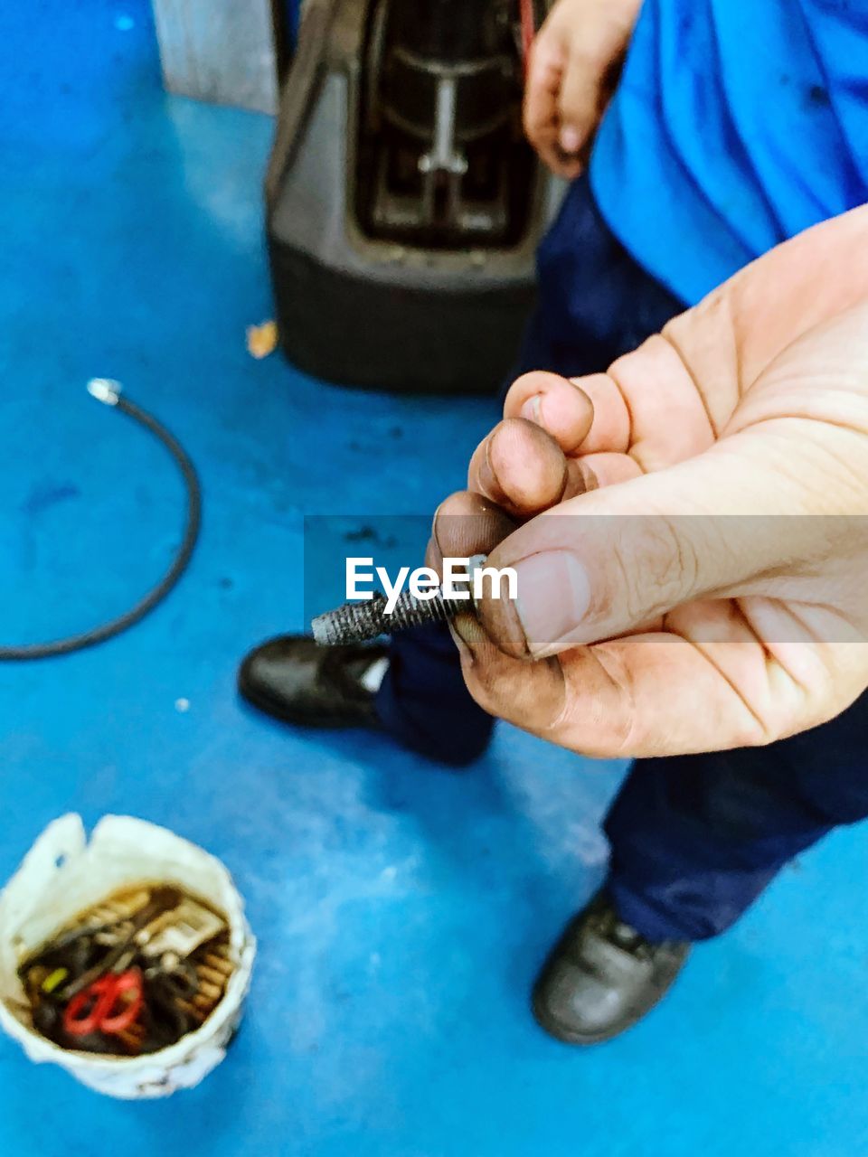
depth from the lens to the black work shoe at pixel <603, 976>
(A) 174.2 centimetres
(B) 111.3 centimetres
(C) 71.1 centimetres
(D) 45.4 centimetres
(A)
